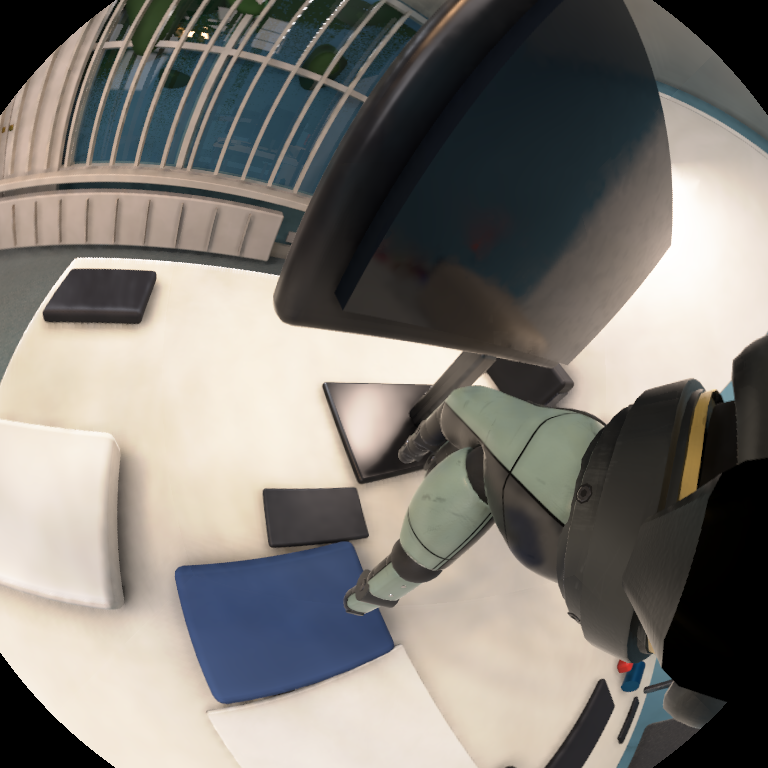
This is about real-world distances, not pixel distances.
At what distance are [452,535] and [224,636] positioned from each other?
0.275 m

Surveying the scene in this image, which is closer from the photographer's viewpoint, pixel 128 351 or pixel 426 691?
pixel 426 691

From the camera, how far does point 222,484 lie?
30.4cm

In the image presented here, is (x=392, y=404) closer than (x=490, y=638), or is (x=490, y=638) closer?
(x=490, y=638)

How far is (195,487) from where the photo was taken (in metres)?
0.281

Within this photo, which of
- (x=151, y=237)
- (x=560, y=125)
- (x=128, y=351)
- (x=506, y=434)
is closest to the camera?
(x=506, y=434)

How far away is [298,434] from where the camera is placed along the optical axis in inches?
16.47

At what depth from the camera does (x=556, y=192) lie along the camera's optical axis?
176mm

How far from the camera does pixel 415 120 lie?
0.125 meters

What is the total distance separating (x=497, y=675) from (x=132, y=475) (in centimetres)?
60.8

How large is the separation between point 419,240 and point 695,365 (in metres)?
0.914

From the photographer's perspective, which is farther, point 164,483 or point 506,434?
point 164,483

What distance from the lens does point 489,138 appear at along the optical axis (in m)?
0.126

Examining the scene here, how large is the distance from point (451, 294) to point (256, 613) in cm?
36.6

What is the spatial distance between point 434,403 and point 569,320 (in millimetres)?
279

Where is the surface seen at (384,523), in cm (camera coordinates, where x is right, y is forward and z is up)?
(0.1, 38.6, -20.8)

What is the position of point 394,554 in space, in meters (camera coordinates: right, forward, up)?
(0.004, 0.097, -0.067)

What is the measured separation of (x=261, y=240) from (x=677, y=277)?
2.483 meters

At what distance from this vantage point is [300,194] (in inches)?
74.16

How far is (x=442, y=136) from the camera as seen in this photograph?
125 millimetres

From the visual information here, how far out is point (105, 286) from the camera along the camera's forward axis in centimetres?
32.8

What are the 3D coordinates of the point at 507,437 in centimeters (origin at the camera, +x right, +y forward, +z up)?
(3.5, 7.3, -1.5)

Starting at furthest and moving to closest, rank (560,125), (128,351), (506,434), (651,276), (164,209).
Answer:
1. (164,209)
2. (651,276)
3. (128,351)
4. (560,125)
5. (506,434)
